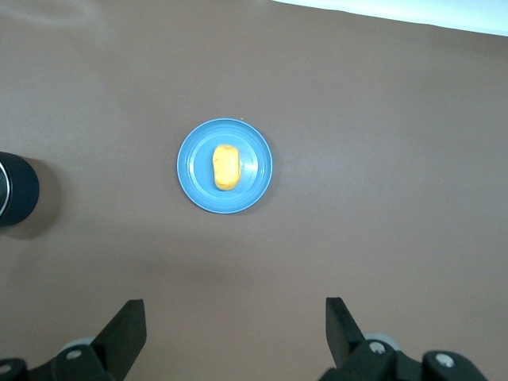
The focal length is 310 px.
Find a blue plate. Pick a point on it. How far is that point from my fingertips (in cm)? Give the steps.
Where the fingertips would meet: at (235, 303), depth ≈ 16.4 cm
Blue plate: at (194, 166), depth ≈ 65.1 cm
Forward = object depth - fingertip depth = 65.1 - 16.4 = 48.7 cm
Right of the fingertips ≈ -11.8 cm
Down from the fingertips ≈ -11.4 cm
Straight-line distance = sqrt(forward^2 + right^2 + down^2) = sqrt(48.7^2 + (-11.8)^2 + (-11.4)^2) = 51.4 cm
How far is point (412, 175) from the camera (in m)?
0.656
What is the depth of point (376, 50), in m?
0.659
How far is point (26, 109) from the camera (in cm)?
66.2
